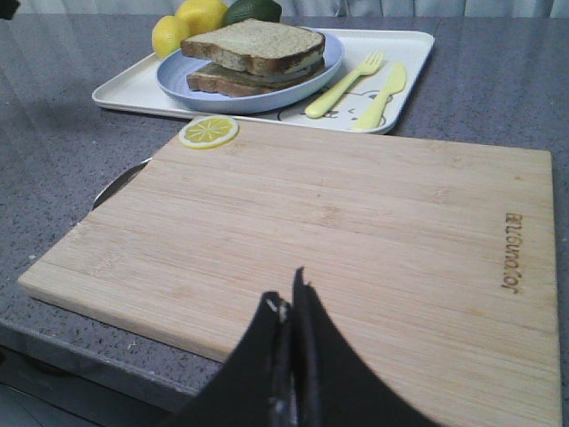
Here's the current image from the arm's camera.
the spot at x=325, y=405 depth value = 0.067 metres
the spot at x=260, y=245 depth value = 0.306 metres
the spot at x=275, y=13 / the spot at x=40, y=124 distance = 0.342 metres
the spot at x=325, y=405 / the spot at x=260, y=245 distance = 0.240 metres
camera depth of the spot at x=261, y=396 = 0.070 metres
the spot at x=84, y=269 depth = 0.308 metres
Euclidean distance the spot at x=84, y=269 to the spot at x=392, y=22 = 0.572 metres
